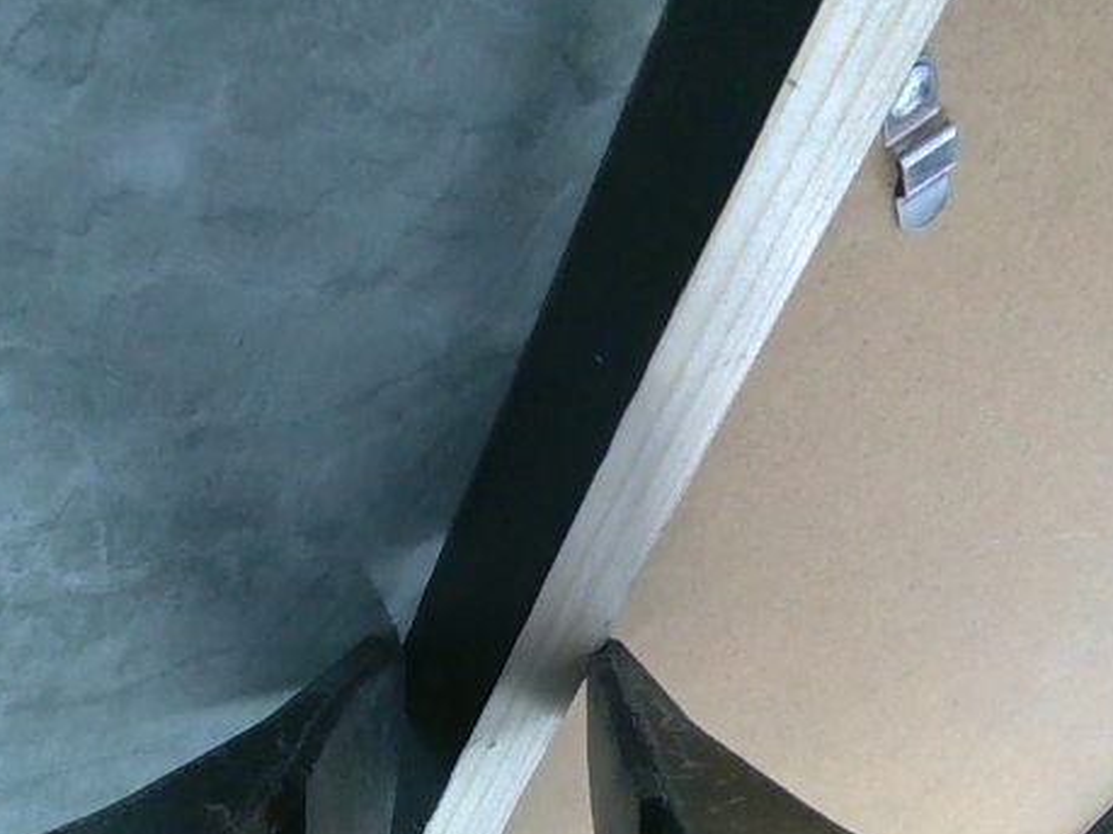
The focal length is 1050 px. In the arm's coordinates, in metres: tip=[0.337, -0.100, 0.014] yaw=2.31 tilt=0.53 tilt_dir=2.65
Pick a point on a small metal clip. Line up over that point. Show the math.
Small metal clip: at (922, 136)
Where the gripper would land: (487, 653)
Offset right in the picture ≈ 0.064 m
Offset up in the picture ≈ 0.062 m
Picture right, in the arm's axes = (cos(yaw), sin(yaw)) = (cos(2.31), sin(2.31)) = (-0.674, 0.739)
Picture up, in the arm's axes = (-sin(yaw), cos(yaw)) = (-0.739, -0.674)
Move = offset right * picture right + offset up * picture up = 0.064 * (-0.674, 0.739) + 0.062 * (-0.739, -0.674) = (-0.089, 0.006) m
Target = tip + move = (0.337, -0.100) + (-0.089, 0.006) = (0.248, -0.094) m
Length of the move = sqrt((-0.089)^2 + 0.006^2) = 0.089 m
Already lined up (within 0.02 m)? 0.089 >= 0.02, so no
